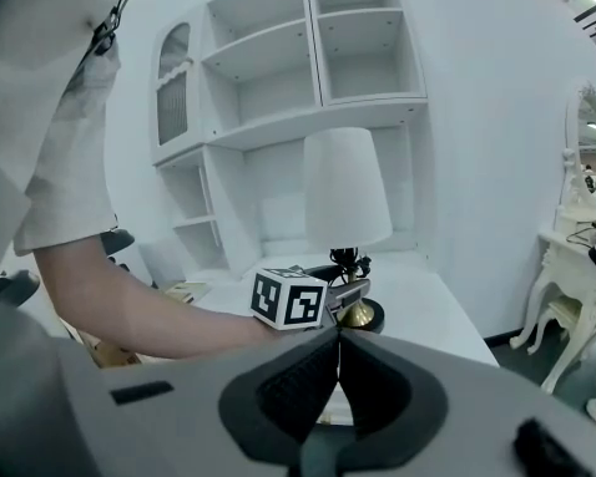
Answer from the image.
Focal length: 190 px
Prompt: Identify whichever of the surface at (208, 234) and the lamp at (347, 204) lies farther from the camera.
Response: the surface at (208, 234)

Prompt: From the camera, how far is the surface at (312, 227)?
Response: 294 mm

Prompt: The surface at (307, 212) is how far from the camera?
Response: 302 mm

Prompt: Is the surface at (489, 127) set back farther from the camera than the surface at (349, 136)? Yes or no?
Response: yes

